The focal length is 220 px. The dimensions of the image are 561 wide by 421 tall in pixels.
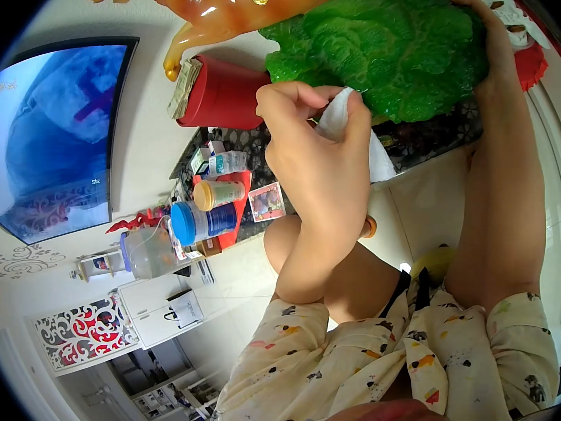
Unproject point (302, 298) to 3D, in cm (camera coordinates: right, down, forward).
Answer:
(3.2, 13.1, 30.3)

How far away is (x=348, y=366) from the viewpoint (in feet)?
0.65

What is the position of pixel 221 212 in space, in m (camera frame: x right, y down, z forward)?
(-0.173, 0.004, 0.613)

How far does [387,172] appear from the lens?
0.17m

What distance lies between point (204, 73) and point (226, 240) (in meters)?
0.57

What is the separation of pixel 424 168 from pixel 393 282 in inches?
41.99

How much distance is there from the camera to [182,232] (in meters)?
0.56

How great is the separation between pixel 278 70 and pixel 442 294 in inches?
17.89

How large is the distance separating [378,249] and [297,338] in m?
0.56

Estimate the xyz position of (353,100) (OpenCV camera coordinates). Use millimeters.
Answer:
(54, -85, 143)

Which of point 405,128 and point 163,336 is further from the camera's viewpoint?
point 163,336

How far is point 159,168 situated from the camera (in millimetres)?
838

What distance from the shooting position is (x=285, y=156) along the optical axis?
12.8cm

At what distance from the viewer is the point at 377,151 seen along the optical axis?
16.5 centimetres

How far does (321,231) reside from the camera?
16.3 centimetres

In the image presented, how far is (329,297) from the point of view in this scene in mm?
390

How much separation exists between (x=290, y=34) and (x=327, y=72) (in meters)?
0.05

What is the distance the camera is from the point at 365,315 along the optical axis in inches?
14.55

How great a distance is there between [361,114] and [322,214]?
0.261 ft
